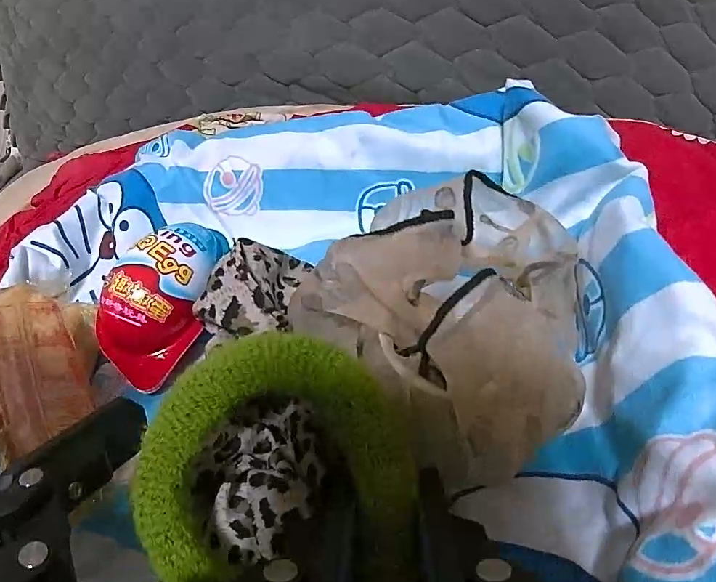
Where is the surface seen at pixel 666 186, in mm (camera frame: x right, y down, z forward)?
(183, -72, 218)

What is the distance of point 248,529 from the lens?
3.88 inches

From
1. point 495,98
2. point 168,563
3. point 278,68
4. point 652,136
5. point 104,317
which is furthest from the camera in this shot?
point 278,68

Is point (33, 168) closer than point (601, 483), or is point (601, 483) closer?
point (601, 483)

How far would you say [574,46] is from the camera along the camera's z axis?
0.341 meters

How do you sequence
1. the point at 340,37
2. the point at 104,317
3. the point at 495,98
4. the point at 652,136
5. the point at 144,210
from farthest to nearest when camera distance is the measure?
the point at 340,37 → the point at 652,136 → the point at 144,210 → the point at 495,98 → the point at 104,317

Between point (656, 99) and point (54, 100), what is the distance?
75.4 cm

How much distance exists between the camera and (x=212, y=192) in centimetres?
23.6

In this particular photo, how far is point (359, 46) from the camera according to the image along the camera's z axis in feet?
1.320

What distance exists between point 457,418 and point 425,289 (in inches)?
1.30

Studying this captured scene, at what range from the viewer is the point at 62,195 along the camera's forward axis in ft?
1.211

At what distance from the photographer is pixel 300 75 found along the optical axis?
432mm

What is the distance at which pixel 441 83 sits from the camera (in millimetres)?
401

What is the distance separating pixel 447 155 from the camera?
0.202 m

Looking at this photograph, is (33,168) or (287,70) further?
(33,168)

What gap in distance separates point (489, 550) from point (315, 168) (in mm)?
191

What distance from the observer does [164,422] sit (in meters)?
0.104

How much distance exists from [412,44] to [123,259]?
351 mm

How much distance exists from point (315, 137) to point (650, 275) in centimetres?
17.1

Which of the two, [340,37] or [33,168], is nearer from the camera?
[340,37]

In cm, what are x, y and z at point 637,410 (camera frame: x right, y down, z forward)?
(7.1, 2.8, 9.4)

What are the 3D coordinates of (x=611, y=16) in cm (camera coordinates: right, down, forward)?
(22.3, -27.3, 31.1)

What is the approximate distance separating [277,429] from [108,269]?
191mm
